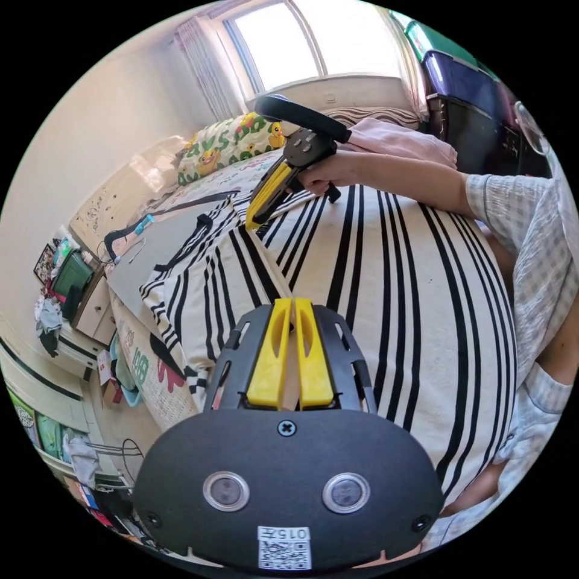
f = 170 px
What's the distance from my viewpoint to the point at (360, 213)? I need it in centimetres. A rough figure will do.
32 cm
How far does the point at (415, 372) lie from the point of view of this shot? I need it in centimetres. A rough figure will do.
15 cm
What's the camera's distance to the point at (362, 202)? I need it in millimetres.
344 mm
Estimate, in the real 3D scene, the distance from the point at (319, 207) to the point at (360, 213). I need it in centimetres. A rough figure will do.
10 cm
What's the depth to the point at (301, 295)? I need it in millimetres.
255 mm
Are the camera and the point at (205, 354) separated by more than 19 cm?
yes
